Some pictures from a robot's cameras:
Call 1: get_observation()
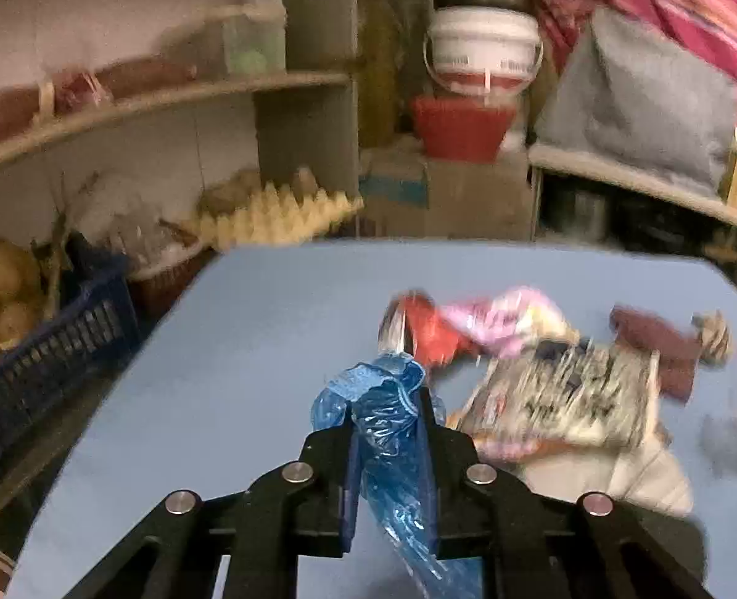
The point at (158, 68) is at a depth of 378 millimetres.
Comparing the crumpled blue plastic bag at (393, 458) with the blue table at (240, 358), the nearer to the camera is the crumpled blue plastic bag.
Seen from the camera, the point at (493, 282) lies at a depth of 375 millimetres.
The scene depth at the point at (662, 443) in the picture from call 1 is 150 millimetres.
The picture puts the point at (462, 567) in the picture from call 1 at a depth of 103 millimetres.
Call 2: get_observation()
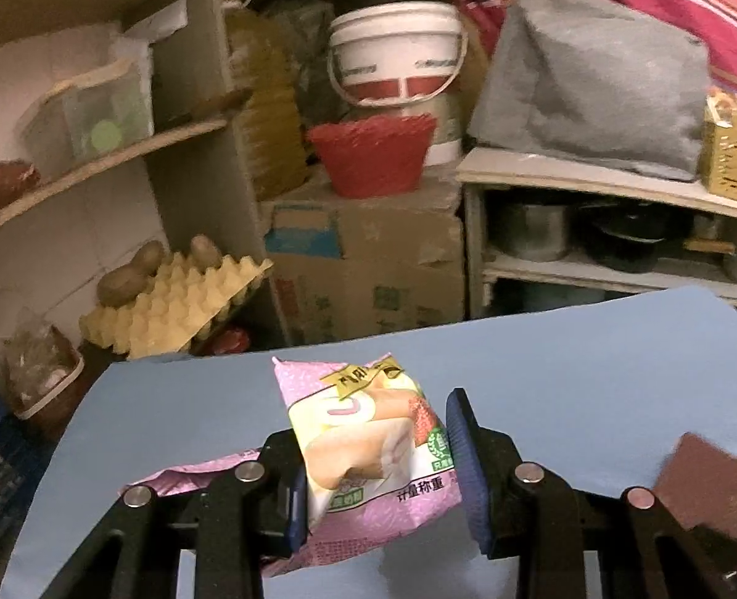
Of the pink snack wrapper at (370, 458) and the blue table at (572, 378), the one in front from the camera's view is the pink snack wrapper.
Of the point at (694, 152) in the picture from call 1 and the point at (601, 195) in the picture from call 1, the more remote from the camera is the point at (601, 195) in the picture from call 1.
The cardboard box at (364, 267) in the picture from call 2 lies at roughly 619 millimetres from the camera.
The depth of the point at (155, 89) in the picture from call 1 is 372 millimetres.
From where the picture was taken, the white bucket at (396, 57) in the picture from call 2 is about 658 millimetres away.
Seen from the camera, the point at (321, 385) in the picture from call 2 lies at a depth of 100 millimetres.
